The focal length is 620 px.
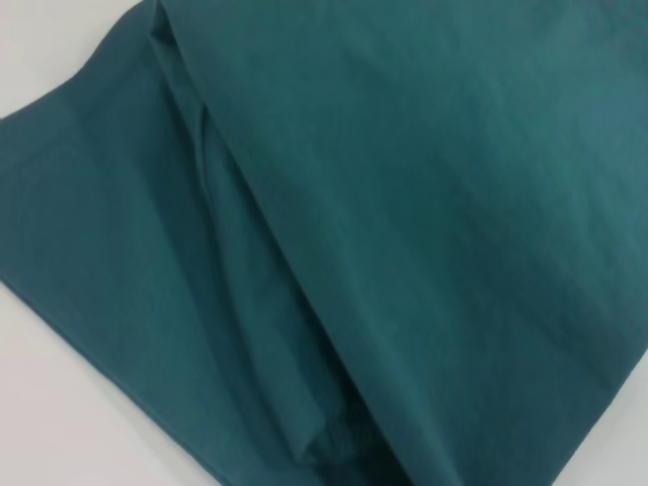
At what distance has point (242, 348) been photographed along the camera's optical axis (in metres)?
0.23

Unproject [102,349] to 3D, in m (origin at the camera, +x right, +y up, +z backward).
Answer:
(-0.079, -0.038, -0.229)

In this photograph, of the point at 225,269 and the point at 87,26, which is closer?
the point at 225,269

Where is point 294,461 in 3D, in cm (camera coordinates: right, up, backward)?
(-0.8, -7.6, -22.0)

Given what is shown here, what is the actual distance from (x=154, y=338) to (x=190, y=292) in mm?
22

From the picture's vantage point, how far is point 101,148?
260mm

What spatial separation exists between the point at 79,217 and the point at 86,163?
0.02 m

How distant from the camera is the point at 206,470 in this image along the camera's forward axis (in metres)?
0.22

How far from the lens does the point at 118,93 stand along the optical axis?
27.0cm

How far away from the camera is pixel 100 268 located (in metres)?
0.24

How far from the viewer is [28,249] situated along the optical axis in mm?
240

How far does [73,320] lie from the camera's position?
0.760 feet

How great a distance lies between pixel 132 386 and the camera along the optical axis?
22.5cm

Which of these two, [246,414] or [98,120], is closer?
[246,414]

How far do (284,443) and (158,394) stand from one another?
49 millimetres

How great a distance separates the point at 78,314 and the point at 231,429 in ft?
0.24

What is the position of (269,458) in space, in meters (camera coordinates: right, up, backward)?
(-0.017, -0.075, -0.221)

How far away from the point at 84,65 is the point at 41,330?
4.69 inches

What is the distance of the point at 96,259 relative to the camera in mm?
241

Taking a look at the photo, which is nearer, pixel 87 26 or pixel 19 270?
pixel 19 270

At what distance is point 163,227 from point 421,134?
0.12 meters
